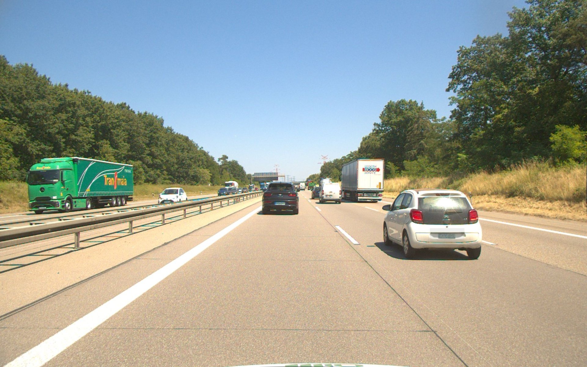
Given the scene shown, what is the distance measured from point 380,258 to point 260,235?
5.71 metres

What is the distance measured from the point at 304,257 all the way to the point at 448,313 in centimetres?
503

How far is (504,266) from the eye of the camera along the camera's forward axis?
369 inches

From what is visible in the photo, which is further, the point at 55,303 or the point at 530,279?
the point at 530,279

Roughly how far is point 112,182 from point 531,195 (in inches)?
1401

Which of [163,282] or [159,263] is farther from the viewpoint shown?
[159,263]

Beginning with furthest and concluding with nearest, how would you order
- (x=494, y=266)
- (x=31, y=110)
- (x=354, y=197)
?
1. (x=31, y=110)
2. (x=354, y=197)
3. (x=494, y=266)

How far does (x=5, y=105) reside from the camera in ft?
211

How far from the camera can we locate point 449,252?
914cm

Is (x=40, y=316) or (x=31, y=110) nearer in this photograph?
(x=40, y=316)

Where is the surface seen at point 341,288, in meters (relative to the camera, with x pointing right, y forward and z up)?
(0.65, 7.42, -1.55)

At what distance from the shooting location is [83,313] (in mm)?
5904

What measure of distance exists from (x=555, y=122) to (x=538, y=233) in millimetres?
29730

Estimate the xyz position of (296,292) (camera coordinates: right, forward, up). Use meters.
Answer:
(-0.02, 7.16, -1.55)

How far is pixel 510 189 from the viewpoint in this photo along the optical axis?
34489 millimetres

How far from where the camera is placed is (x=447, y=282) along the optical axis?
316 inches

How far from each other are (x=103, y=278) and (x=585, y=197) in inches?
991

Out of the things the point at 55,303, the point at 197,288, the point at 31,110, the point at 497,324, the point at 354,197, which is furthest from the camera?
the point at 31,110

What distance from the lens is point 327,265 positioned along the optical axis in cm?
958

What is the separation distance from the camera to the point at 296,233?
16049mm

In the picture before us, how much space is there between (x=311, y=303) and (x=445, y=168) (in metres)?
73.0

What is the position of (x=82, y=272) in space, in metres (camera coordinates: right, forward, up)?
(-3.83, 8.74, -1.55)

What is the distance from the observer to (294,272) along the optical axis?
8.71 m
